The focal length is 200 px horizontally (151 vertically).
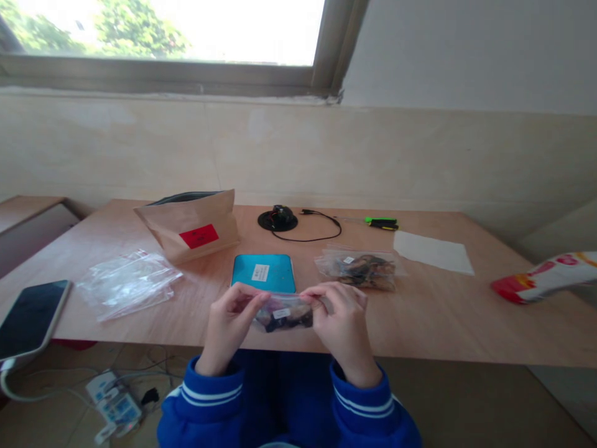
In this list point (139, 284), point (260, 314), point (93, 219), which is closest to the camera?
point (260, 314)

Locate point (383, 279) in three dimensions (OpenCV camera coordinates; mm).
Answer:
(174, 154, 452)

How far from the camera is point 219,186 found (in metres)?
0.60

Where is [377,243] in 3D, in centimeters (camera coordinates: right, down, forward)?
(21.1, 7.3, 58.9)

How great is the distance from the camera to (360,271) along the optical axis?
43.9cm

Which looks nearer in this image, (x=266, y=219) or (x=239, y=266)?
(x=239, y=266)

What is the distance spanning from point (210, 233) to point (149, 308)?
218 millimetres

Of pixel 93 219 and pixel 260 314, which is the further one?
pixel 93 219

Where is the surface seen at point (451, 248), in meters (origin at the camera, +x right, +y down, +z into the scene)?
(0.408, 0.087, 0.613)

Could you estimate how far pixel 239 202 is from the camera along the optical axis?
63.7cm

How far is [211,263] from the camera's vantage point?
45.1 cm

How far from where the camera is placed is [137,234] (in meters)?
0.48

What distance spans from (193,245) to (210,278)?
10.8 cm

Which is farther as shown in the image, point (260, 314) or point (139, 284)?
point (139, 284)

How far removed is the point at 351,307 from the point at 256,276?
0.22m

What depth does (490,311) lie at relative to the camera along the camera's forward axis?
45.0 cm

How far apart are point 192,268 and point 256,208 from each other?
320 millimetres

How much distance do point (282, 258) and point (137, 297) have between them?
30.9 cm

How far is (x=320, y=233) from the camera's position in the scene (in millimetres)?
593

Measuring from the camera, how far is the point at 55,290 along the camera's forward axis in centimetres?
31.6

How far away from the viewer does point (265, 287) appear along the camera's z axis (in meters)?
0.39

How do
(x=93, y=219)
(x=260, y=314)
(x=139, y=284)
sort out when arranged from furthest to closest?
(x=93, y=219) → (x=139, y=284) → (x=260, y=314)

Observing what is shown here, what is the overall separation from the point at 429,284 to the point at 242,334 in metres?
0.44
